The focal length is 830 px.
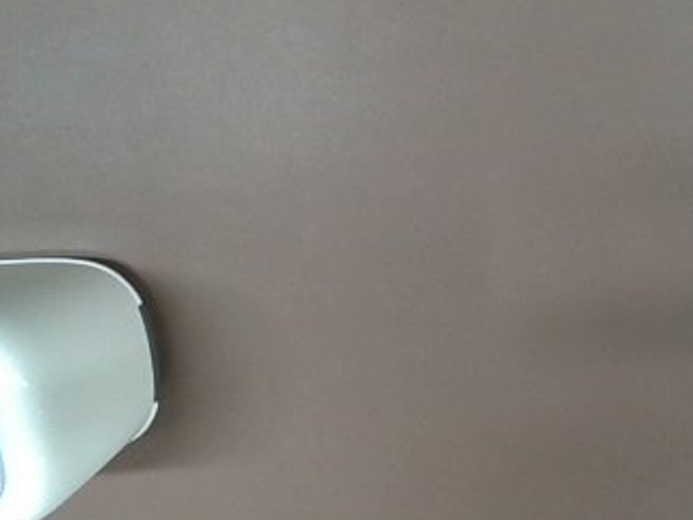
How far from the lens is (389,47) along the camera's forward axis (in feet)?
1.774

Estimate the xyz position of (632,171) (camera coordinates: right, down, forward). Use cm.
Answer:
(18.8, -5.9, 53.0)

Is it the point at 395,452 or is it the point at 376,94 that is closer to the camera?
the point at 376,94

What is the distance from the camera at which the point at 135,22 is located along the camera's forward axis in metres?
0.563

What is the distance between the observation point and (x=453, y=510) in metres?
0.589

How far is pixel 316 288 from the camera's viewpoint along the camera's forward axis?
576 millimetres

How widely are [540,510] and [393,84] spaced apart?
317mm

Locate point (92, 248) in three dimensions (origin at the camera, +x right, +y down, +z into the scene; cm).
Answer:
(-17.2, -0.7, 59.4)

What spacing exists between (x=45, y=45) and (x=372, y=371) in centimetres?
30.3

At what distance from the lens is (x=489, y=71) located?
1.751 feet

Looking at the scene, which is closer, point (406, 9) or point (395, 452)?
point (406, 9)

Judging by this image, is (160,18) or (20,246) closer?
(160,18)

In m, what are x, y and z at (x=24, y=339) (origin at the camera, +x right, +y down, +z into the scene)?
(-0.168, 0.043, 0.456)

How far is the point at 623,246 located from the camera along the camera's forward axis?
1.767ft

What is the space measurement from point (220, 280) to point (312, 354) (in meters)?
0.081

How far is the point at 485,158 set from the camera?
543 mm

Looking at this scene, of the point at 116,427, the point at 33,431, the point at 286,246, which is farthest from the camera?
the point at 286,246

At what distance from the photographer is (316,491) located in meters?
0.602

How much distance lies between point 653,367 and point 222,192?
1.042 ft

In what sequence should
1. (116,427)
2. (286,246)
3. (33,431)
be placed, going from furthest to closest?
(286,246) → (116,427) → (33,431)

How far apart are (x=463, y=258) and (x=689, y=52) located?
0.197 metres

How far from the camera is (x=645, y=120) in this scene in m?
0.524

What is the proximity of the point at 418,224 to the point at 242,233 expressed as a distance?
0.120 meters
